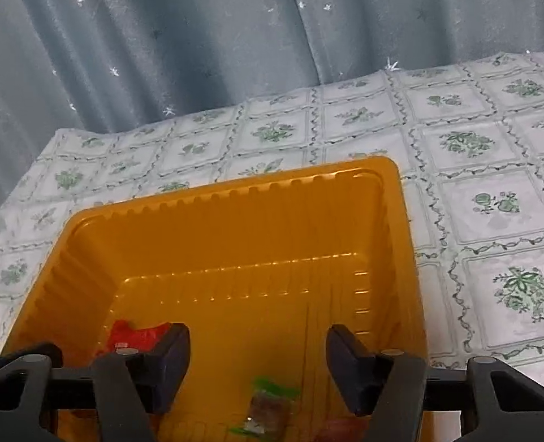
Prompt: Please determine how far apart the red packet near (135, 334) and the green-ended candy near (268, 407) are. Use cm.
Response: 10.9 cm

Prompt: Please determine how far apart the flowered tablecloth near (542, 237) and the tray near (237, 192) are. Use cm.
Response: 22.9 cm

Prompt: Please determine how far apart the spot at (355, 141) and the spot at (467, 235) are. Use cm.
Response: 16.7 cm

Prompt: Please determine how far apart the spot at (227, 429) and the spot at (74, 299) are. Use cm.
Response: 16.6 cm

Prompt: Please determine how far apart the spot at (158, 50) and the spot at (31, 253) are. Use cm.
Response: 35.8 cm

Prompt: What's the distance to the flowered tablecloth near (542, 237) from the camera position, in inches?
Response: 10.4 in

